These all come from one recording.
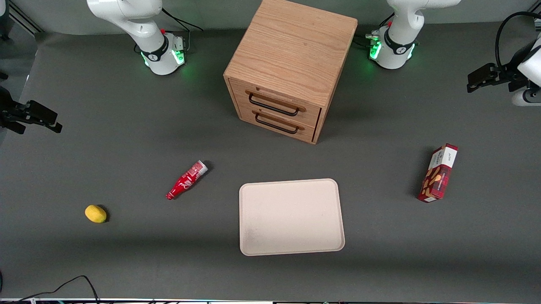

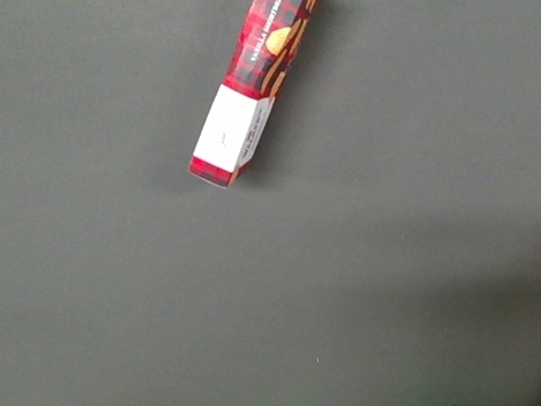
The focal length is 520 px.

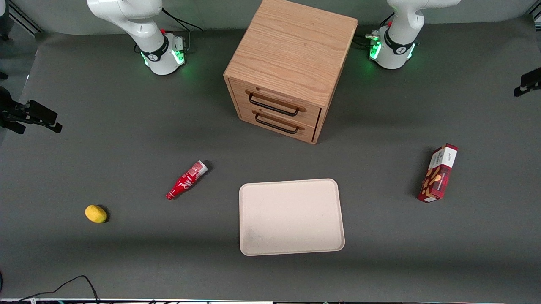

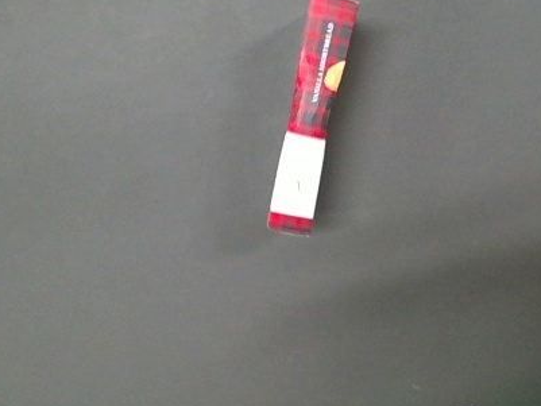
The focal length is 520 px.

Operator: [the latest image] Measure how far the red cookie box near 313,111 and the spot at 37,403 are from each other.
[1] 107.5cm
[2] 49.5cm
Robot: [2] 49.5cm
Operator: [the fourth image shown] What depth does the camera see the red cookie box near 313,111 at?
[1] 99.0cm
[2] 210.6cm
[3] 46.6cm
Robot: [3] 46.6cm
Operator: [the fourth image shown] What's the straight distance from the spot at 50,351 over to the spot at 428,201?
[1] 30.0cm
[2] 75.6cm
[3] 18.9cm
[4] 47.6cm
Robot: [4] 47.6cm
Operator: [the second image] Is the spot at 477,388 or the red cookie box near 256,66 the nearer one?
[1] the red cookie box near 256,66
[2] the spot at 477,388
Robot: [1] the red cookie box near 256,66
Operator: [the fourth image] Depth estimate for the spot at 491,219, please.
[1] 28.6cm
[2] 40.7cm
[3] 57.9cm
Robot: [3] 57.9cm
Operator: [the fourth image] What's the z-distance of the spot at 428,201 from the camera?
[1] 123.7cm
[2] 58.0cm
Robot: [2] 58.0cm
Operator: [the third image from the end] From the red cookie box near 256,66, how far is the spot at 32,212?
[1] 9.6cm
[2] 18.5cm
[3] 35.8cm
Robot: [3] 35.8cm
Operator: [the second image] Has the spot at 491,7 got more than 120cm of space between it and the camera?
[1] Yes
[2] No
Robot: [2] No
